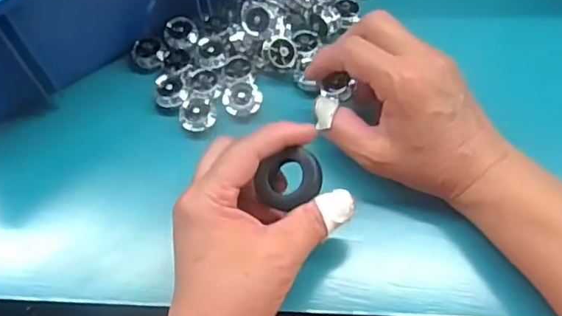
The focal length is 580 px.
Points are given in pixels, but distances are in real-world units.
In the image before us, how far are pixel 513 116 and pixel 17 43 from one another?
468 mm

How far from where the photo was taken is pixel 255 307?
295mm

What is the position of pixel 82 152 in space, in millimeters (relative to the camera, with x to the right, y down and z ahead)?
(-157, -4, 456)

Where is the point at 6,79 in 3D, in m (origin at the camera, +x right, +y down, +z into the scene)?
(-0.182, -0.052, 0.383)

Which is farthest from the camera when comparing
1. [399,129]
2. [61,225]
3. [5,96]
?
[61,225]

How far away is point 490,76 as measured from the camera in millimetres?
597

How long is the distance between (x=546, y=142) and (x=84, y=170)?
1.471 feet

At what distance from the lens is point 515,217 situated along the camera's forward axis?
1.057 ft

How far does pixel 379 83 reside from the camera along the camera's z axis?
1.101 ft

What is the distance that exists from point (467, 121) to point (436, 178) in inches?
1.47

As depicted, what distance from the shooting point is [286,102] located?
420mm

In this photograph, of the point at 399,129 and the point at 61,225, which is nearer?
the point at 399,129

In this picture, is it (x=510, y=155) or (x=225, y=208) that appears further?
(x=510, y=155)

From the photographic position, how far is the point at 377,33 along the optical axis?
1.162 feet

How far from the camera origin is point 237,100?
404mm

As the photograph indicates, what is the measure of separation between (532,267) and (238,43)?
9.63 inches

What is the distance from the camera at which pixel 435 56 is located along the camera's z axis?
0.334 metres

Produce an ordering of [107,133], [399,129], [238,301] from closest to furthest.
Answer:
[238,301]
[399,129]
[107,133]

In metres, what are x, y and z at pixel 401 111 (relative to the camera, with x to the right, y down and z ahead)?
(0.069, -0.026, 0.333)

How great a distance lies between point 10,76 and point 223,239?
19.6 cm

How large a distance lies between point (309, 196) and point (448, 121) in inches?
3.56

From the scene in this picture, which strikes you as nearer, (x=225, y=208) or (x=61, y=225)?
(x=225, y=208)

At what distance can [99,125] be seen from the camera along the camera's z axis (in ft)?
1.452
